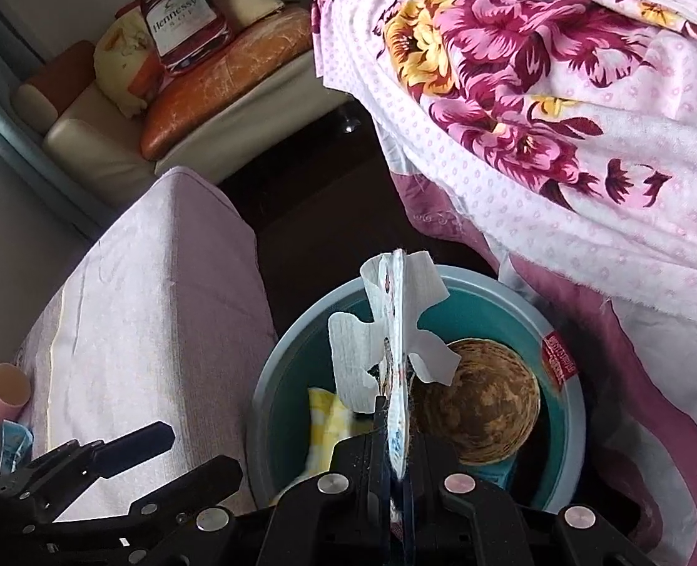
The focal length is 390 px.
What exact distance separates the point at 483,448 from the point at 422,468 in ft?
0.749

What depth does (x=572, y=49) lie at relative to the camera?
16.1 centimetres

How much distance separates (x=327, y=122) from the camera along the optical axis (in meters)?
1.262

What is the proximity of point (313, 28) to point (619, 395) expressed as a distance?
712mm

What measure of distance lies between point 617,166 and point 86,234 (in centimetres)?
134.2

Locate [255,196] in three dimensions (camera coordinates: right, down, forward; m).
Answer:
(-0.324, -0.301, 1.284)

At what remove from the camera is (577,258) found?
6.51 inches

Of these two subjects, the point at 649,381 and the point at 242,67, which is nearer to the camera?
the point at 649,381

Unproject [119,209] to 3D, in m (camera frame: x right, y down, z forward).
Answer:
(-0.737, -0.246, 1.066)

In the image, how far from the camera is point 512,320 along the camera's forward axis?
24.4cm

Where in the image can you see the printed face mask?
(396,360)

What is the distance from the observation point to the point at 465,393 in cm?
30.7

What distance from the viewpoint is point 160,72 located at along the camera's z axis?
112.8 cm

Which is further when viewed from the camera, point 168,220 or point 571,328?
point 168,220

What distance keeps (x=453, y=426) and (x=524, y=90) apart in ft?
0.843

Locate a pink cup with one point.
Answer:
(10, 388)

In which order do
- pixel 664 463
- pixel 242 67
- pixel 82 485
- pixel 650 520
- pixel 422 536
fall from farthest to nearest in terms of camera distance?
1. pixel 242 67
2. pixel 650 520
3. pixel 664 463
4. pixel 82 485
5. pixel 422 536

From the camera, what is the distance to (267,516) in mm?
73

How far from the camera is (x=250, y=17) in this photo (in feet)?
3.602
